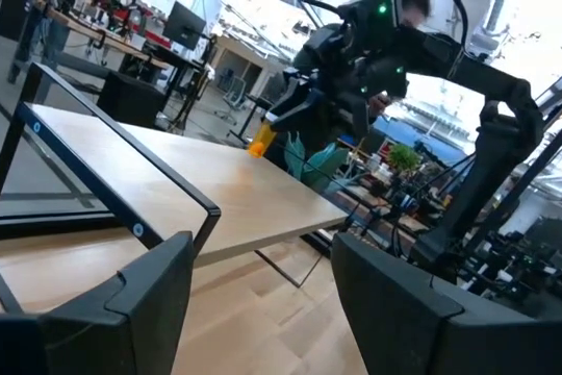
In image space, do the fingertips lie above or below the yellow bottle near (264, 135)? In the picture, the fingertips are below the yellow bottle near (264, 135).
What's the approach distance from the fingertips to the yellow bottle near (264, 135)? Close to 15 in.
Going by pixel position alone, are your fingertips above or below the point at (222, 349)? The fingertips appear above the point at (222, 349) in the picture.
